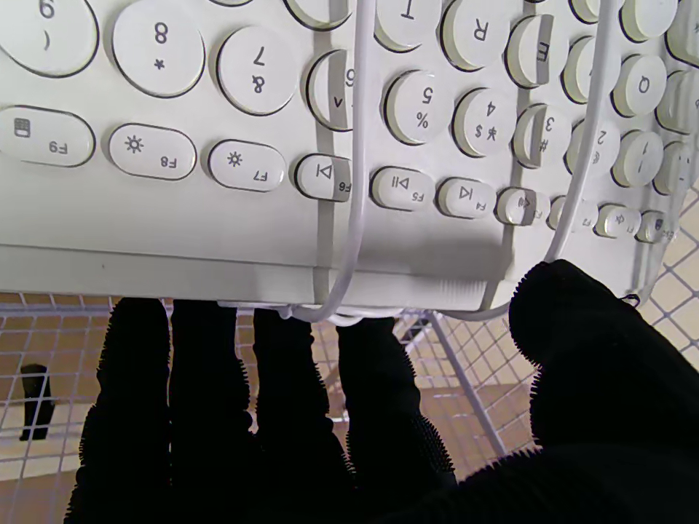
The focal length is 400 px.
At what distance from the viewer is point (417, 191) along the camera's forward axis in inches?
3.87

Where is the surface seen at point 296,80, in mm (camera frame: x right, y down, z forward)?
(-11, -37, 80)

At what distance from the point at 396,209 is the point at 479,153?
0.079 ft

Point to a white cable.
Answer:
(358, 218)

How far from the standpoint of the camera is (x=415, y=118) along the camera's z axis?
3.60 inches

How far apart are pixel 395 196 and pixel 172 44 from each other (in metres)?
0.056

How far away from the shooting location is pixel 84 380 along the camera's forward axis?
300mm

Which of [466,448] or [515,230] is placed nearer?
[515,230]

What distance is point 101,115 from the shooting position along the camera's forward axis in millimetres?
74

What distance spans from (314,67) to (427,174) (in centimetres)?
3.6

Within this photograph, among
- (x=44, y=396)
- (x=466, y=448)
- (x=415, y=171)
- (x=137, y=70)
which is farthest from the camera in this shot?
(x=466, y=448)

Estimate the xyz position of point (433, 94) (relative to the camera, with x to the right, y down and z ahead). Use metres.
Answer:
(0.019, -0.038, 0.092)

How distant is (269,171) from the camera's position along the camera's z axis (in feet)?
0.284

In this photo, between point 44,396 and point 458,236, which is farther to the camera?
point 44,396

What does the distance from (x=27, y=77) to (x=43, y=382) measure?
30.4 cm

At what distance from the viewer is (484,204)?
104 mm

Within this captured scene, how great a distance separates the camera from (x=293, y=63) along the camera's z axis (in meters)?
0.079

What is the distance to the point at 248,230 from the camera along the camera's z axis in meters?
0.092
